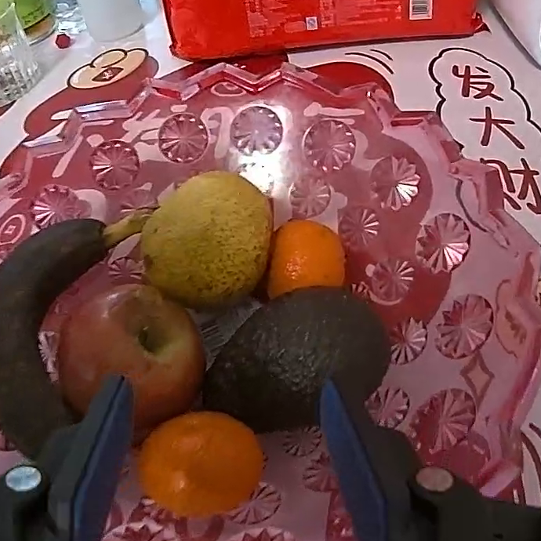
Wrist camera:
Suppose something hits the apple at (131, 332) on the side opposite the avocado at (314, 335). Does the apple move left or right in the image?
Right

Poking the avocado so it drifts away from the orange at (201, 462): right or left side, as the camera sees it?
Left

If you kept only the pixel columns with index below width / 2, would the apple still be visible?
Yes

